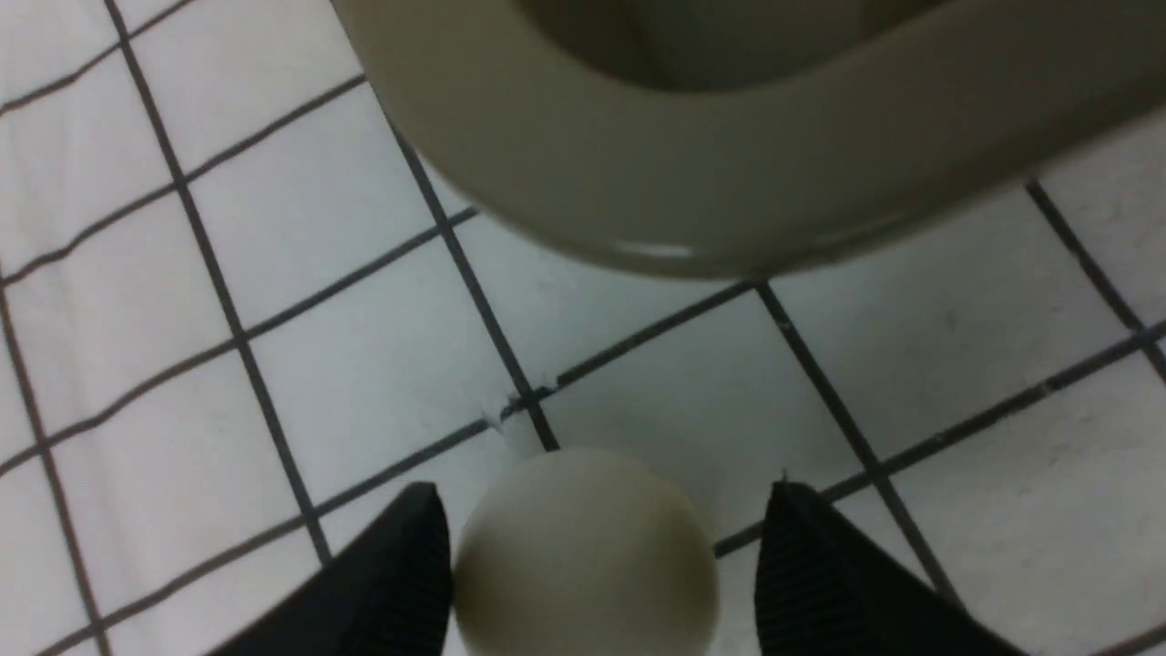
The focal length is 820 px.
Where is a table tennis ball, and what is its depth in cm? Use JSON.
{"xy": [585, 572], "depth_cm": 10.8}
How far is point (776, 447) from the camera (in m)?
0.142
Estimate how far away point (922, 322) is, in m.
0.141
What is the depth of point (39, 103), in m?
0.188
